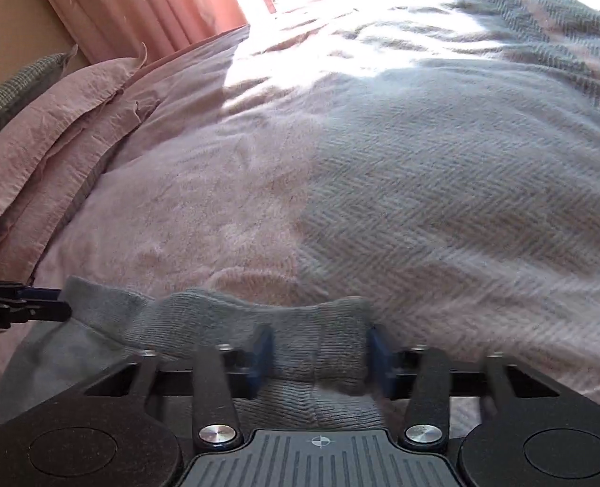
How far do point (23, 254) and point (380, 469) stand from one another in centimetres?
53.9

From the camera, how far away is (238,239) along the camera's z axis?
22.1cm

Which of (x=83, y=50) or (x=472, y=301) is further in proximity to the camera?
(x=83, y=50)

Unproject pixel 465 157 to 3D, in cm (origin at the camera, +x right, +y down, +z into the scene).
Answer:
(9.1, -4.8, 17.1)

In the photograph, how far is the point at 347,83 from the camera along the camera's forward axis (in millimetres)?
296

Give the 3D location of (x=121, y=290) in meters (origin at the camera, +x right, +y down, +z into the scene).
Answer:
(-0.137, 0.036, 0.239)

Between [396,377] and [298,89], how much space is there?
314 mm

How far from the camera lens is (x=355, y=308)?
0.448 feet

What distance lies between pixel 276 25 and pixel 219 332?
0.589 m

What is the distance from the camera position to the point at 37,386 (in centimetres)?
18.9

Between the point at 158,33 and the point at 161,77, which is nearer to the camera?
the point at 161,77

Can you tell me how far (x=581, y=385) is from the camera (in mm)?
84

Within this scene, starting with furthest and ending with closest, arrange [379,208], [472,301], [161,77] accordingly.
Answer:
[161,77] → [379,208] → [472,301]

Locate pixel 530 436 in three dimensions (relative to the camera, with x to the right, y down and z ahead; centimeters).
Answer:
(4.2, 3.6, 4.6)

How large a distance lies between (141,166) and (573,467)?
0.459 m

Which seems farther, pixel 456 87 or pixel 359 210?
pixel 456 87

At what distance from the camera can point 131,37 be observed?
3.640 feet

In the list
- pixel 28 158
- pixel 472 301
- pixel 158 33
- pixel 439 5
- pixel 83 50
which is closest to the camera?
pixel 472 301

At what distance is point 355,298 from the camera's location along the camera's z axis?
14.7 centimetres

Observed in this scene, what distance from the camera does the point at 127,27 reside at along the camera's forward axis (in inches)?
42.35

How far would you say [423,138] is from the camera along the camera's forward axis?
19.6cm

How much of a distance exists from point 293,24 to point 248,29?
0.166 metres

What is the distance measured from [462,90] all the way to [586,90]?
98mm
